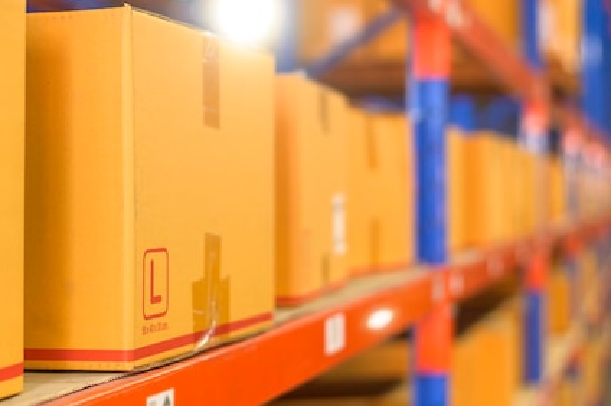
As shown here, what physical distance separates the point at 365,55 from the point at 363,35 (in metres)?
0.11

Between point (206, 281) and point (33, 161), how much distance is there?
291mm

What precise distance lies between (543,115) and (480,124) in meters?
2.95

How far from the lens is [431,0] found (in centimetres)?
256

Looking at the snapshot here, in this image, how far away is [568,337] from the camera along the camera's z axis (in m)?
5.81

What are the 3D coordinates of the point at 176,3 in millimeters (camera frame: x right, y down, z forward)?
(-373, -577, 3116)

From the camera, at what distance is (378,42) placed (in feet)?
12.7

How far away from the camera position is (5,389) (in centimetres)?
102

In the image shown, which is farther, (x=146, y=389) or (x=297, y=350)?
(x=297, y=350)

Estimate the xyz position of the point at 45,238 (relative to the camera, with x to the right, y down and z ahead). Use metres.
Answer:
(-0.28, 0.04, 1.15)

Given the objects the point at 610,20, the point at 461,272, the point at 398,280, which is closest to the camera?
the point at 398,280

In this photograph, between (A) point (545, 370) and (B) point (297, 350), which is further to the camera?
(A) point (545, 370)

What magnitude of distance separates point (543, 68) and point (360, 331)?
2929mm

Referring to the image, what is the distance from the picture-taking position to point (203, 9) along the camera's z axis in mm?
3338

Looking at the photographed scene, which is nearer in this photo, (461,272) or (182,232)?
(182,232)

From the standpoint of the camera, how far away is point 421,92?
274 centimetres

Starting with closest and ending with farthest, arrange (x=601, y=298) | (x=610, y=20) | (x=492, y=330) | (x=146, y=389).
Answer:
(x=146, y=389) → (x=492, y=330) → (x=601, y=298) → (x=610, y=20)

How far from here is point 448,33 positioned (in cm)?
277

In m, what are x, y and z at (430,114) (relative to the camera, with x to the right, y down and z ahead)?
(0.32, -0.23, 2.75)

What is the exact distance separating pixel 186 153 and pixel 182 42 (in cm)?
13

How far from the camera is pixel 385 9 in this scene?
12.5ft

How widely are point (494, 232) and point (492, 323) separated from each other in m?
0.55

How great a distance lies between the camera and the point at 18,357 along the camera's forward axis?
104 cm
